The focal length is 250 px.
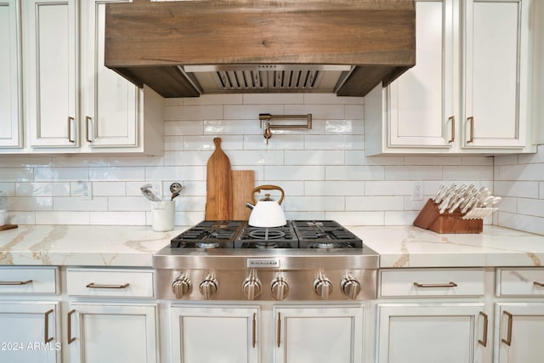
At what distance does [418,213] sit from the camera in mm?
1620

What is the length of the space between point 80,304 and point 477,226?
6.38ft

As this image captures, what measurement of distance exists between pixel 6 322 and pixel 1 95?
44.1 inches

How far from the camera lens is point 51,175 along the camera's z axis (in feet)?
5.32

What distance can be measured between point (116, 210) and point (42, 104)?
687 millimetres

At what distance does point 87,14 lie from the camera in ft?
4.31

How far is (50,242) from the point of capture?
118cm

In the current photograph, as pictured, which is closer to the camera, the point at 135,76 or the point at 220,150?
the point at 135,76

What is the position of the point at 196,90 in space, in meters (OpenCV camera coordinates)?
(-0.45, -0.54, 1.50)

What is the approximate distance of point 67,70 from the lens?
132 centimetres

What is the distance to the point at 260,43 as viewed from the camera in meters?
1.03

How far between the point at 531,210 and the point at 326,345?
4.38ft

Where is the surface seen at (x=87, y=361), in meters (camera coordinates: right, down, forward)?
(-0.77, 0.75, 1.06)

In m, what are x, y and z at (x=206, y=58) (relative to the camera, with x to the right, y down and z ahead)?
(-0.27, -0.50, 1.04)

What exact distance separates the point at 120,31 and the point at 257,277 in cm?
113

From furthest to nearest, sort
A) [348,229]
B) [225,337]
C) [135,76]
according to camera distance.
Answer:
[348,229], [135,76], [225,337]

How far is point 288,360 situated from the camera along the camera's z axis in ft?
3.36

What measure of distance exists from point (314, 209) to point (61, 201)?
5.32ft

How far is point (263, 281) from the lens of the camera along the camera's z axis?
100cm

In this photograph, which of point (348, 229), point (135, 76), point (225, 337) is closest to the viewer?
point (225, 337)

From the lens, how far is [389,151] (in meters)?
1.34

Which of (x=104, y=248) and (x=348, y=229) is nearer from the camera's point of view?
(x=104, y=248)
